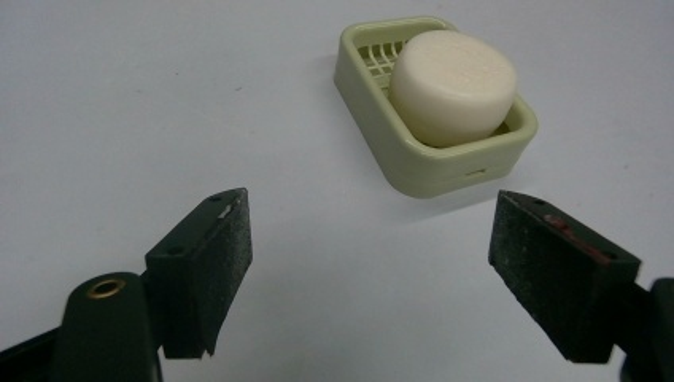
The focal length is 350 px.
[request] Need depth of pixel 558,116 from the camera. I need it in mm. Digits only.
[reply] 243
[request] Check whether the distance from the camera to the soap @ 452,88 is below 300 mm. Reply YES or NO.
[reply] YES
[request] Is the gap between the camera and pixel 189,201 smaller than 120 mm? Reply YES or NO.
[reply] NO
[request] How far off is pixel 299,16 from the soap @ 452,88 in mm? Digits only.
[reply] 169
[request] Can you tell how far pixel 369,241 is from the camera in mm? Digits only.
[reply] 176
